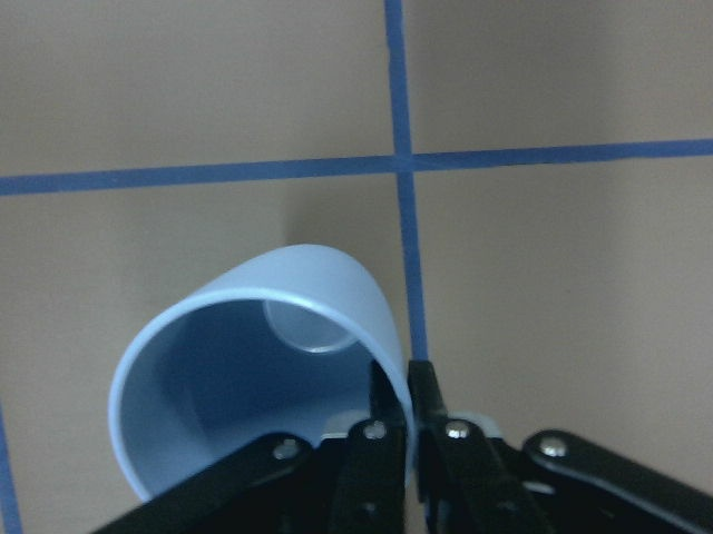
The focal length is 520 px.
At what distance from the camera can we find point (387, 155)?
0.287 m

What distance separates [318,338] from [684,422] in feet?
0.789

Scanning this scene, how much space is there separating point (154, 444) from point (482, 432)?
0.316ft

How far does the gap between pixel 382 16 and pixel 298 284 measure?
19.1cm

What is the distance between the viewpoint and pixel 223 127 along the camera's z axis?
10.93 inches

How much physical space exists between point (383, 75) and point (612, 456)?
231mm

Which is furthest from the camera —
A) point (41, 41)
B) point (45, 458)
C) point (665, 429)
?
point (665, 429)

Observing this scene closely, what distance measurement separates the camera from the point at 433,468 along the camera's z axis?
0.113 meters

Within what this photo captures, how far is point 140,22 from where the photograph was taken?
0.268 meters

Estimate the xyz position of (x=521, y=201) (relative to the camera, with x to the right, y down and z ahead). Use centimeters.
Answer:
(8.9, -3.6, 29.7)

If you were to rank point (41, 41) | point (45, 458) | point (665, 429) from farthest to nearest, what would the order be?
point (665, 429)
point (45, 458)
point (41, 41)

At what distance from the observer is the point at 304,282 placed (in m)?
0.159

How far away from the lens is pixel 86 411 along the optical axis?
0.941 feet

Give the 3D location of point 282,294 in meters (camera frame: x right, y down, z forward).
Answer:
(-0.021, 0.008, 0.134)

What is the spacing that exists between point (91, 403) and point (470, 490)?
0.862ft

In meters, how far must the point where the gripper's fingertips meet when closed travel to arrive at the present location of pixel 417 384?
0.021

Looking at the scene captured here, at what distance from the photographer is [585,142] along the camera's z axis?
0.976ft

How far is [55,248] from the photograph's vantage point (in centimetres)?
27.6

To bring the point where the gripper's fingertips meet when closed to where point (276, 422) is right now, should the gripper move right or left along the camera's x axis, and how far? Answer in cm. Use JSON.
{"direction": "left", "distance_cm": 4.4}

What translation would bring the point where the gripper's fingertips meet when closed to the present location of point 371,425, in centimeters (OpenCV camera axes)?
(-1.0, -0.3, -4.3)

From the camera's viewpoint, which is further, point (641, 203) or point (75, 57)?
point (641, 203)

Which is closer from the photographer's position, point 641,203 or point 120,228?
point 120,228

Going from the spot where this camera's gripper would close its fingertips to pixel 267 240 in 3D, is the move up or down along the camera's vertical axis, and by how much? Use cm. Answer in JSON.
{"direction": "up", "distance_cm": 5.2}

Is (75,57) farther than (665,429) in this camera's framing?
No

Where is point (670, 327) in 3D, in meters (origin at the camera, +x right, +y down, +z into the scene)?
(0.184, 0.038, 0.314)

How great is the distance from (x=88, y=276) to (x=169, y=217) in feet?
0.176

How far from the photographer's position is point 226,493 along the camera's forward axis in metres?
0.093
